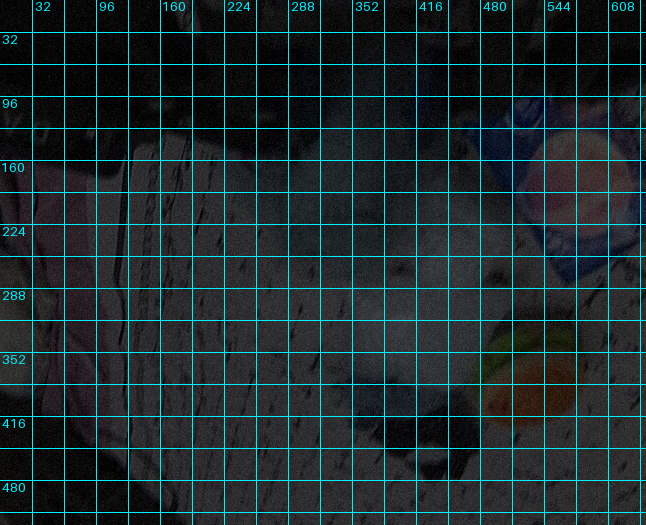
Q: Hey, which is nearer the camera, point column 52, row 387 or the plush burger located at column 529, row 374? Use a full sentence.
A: When point column 52, row 387 and the plush burger located at column 529, row 374 are compared by distance to the camera, the closer is the plush burger located at column 529, row 374.
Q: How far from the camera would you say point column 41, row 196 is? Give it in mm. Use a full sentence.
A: The camera is separated from point column 41, row 196 by 380 mm.
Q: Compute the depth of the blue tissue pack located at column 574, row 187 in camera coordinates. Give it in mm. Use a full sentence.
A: The camera depth at the blue tissue pack located at column 574, row 187 is 144 mm.
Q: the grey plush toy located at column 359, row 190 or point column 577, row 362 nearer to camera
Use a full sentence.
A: Weighing the grey plush toy located at column 359, row 190 against point column 577, row 362 for camera distance, the nearer is the grey plush toy located at column 359, row 190.
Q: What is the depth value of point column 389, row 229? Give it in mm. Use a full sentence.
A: The depth of point column 389, row 229 is 162 mm.
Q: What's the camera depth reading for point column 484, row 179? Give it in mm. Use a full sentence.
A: Point column 484, row 179 sits 167 mm from the camera.
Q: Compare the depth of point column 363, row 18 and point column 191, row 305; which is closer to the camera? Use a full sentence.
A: Between point column 191, row 305 and point column 363, row 18, the nearer to the camera turns out to be point column 363, row 18.
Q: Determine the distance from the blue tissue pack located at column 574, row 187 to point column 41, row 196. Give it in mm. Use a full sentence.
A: distance from the blue tissue pack located at column 574, row 187 to point column 41, row 196 is roughly 417 mm
